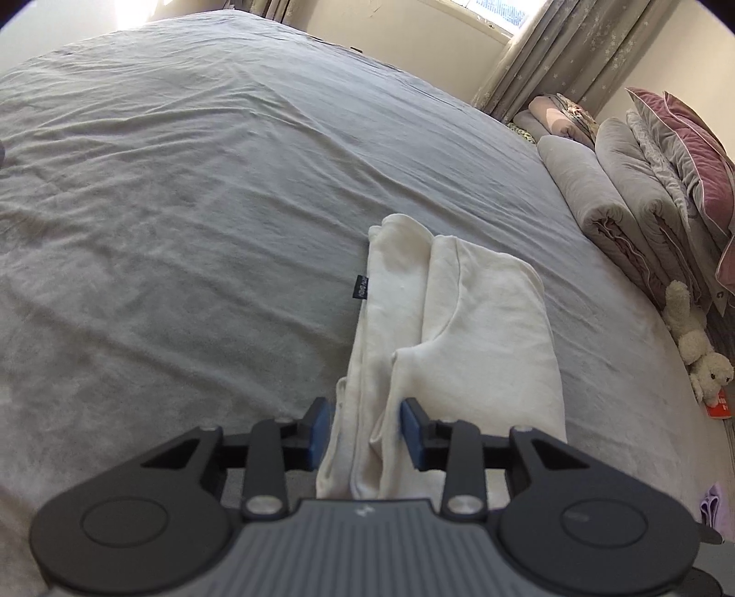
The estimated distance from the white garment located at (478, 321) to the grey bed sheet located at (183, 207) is 235 millimeters.
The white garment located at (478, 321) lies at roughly 212 millimeters from the camera.
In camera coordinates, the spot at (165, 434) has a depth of 141 millimeters.
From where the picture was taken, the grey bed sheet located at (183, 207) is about 232 millimeters away.
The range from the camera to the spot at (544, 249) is 477 millimeters.
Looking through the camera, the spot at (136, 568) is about 36 millimeters away.
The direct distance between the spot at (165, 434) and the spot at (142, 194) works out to 198 millimeters.
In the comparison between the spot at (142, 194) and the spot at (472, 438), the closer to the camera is the spot at (472, 438).
